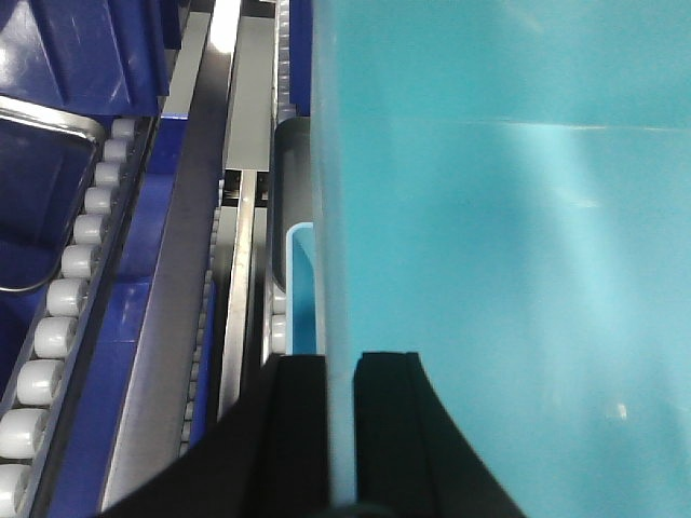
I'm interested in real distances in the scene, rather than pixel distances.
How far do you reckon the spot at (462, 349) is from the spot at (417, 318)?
Around 0.8 in.
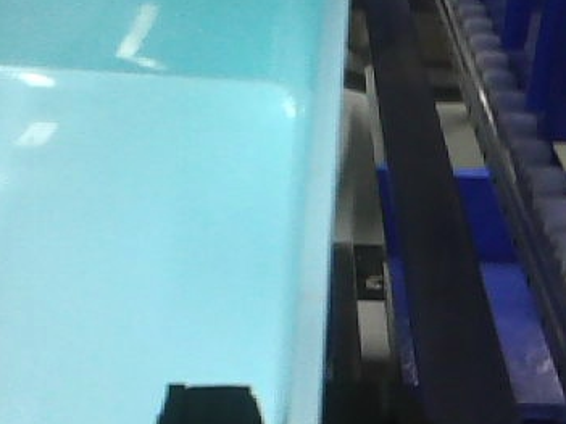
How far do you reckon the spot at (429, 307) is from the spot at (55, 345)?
Around 8.4 in.
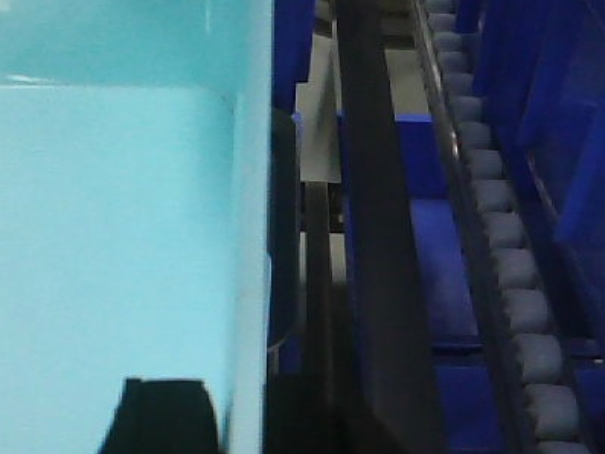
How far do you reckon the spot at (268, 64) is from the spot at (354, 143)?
Around 16.2 in.
